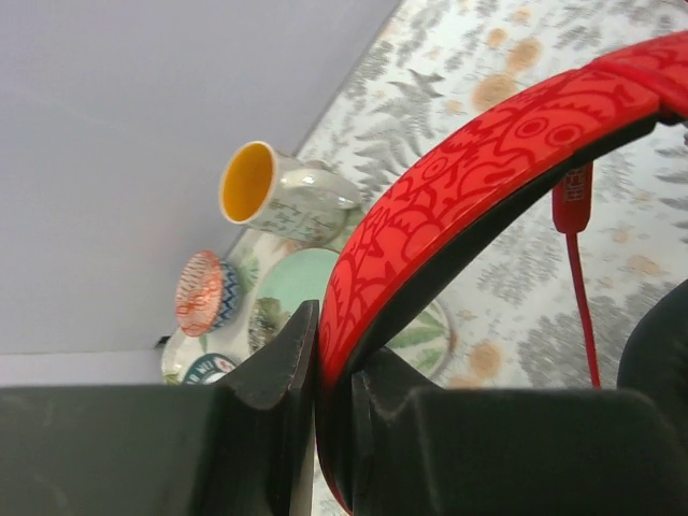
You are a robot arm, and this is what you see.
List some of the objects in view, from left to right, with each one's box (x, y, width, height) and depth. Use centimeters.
- red patterned bowl: [175, 250, 61, 86]; 61.7 cm
- white floral mug: [219, 141, 142, 103]; 47.4 cm
- green plate: [248, 248, 209, 131]; 40.6 cm

